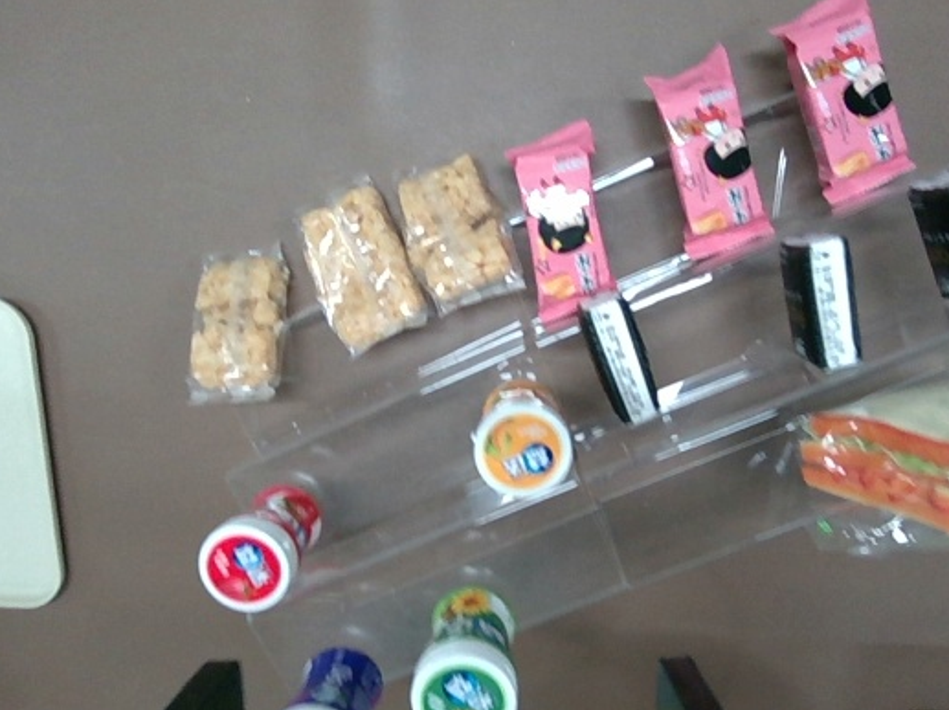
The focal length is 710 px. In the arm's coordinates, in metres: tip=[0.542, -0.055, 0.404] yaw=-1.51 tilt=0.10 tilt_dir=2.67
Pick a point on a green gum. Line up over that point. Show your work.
Green gum: at (463, 685)
Going straight down, the gripper lands at: (508, 425)
Offset right in the picture ≈ -0.024 m
Offset up in the picture ≈ -0.123 m
Picture right, in the arm's axes = (cos(yaw), sin(yaw)) = (cos(-1.51), sin(-1.51)) = (0.061, -0.998)
Picture up, in the arm's axes = (-sin(yaw), cos(yaw)) = (0.998, 0.061)
Move = offset right × picture right + offset up × picture up = -0.024 × (0.061, -0.998) + (-0.123) × (0.998, 0.061) = (-0.124, 0.016) m
New position = tip + move = (0.542, -0.055) + (-0.124, 0.016) = (0.418, -0.039) m
Distance to move = √((-0.124)² + 0.016²) = 0.125 m
Lined up before the move (within 0.02 m)? 0.125 ≥ 0.02, so no
